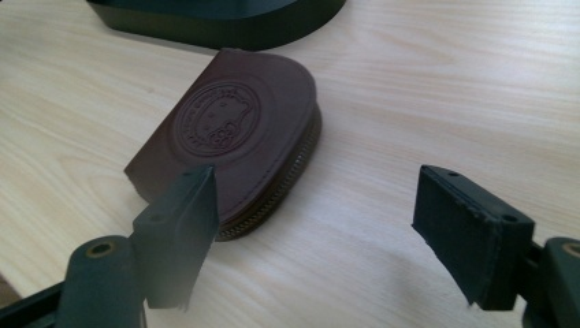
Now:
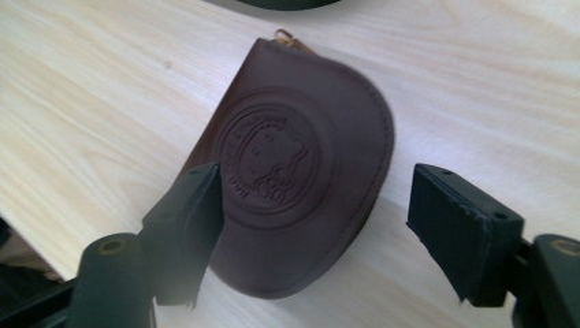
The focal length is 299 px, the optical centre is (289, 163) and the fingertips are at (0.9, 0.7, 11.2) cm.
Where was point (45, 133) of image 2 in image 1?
[25, 146]
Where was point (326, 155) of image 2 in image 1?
[265, 109]
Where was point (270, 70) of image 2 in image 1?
[228, 64]
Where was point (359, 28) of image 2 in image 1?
[300, 57]
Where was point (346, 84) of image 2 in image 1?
[282, 65]
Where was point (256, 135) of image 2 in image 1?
[212, 104]
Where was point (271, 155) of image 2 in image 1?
[223, 115]
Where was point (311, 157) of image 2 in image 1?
[254, 112]
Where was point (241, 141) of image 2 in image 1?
[200, 109]
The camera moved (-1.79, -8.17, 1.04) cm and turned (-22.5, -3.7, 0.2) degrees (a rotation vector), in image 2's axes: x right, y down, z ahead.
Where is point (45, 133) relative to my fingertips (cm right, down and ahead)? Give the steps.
In image 1: (25, 146)
Lens distortion: small
Without the rotation = (25, 146) rotated by (22.5, 3.7, -0.2) degrees = (33, 24)
Disparity in y = 24 - 133 = -109 px
Pixels from centre = 24 - 163 = -139 px
Depth = (focal length * move down - pixels from centre * move ahead) / disparity = (299 * (-8.17) - (-139) * 1.04) / (-109) = (-2442.83 - (-144.56)) / (-109) = -2298.27 / (-109) = 21.1 cm
Right of the camera ≈ -17.4 cm
Down from the camera ≈ -2.2 cm
Offset = (right, down, depth) - fingertips = (-17.4, -2.2, 21.1) - (0.9, 0.7, 11.2) = (-18.3, -2.9, 9.9) cm
Is that point where the fingertips would close? no
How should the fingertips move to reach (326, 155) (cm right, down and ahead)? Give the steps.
In image 1: (265, 109)
Lens distortion: small
Without the rotation = (265, 109) rotated by (22.5, 3.7, -0.2) degrees = (282, -29)
Disparity in y = -29 - 155 = -184 px
Pixels from centre = -29 - 163 = -192 px
Depth = (focal length * move down - pixels from centre * move ahead) / disparity = (299 * (-8.17) - (-192) * 1.04) / (-184) = (-2442.83 - (-199.68)) / (-184) = -2243.15 / (-184) = 12.2 cm
Right of the camera = (x - centre x) * depth / focal length = (326 - 289) * 12.2 / 299 = 1.5 cm
Down from the camera = (y - centre y) * depth / focal length = (155 - 163) * 12.2 / 299 = -0.3 cm
Offset = (right, down, depth) - fingertips = (1.5, -0.3, 12.2) - (0.9, 0.7, 11.2) = (0.6, -1.0, 1.0) cm
Is that point where the fingertips would close? maybe
